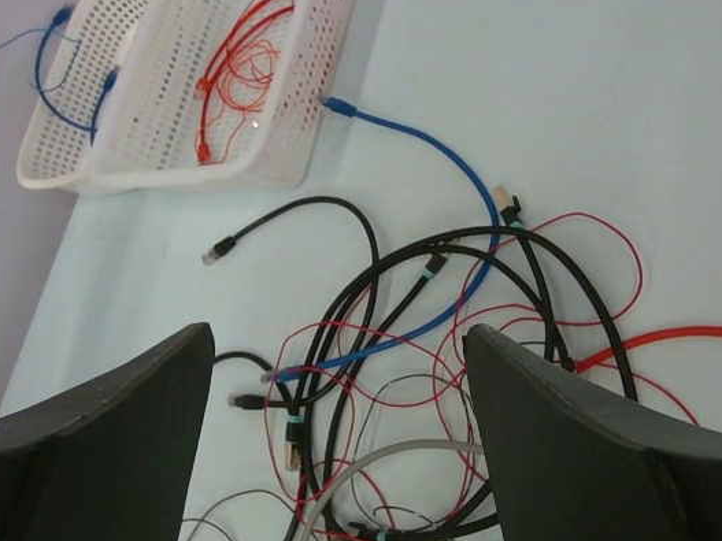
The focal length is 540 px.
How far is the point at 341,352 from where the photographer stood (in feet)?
1.478

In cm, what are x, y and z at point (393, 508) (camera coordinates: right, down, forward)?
(2.3, 17.2, 38.6)

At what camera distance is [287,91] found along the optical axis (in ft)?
1.499

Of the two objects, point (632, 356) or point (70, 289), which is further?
point (70, 289)

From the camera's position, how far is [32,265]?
76.7 centimetres

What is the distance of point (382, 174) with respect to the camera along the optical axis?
0.491 meters

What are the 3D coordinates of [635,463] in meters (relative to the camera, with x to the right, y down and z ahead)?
(0.032, 0.023, 0.064)

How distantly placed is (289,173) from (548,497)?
1.473 ft

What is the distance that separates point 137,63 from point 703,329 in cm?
60.2

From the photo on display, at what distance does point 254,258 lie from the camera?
542mm

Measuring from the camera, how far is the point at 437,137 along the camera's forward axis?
474 millimetres

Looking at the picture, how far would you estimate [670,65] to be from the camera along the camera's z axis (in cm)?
38.9

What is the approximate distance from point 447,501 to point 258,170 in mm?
301

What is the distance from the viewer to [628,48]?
41.0 cm

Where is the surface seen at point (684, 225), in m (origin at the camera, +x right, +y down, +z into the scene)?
(0.209, -0.029, 0.351)

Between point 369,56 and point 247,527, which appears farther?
point 369,56

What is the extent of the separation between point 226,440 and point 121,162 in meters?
0.327

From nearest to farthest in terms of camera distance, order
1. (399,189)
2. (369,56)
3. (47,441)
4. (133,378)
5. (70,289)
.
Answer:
(47,441) < (133,378) < (399,189) < (369,56) < (70,289)

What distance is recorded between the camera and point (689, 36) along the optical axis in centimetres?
38.9

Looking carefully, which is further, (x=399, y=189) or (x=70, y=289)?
(x=70, y=289)

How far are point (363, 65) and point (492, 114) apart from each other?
16.6cm

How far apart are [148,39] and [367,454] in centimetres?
52.1

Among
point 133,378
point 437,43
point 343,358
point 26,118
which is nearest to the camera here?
point 133,378
